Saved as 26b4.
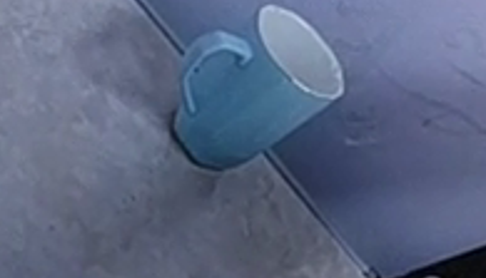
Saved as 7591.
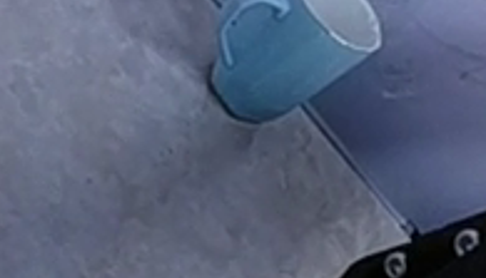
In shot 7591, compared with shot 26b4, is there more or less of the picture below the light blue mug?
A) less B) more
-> B
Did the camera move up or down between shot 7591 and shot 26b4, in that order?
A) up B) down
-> A
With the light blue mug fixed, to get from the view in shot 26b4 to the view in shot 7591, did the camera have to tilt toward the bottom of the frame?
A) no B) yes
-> B
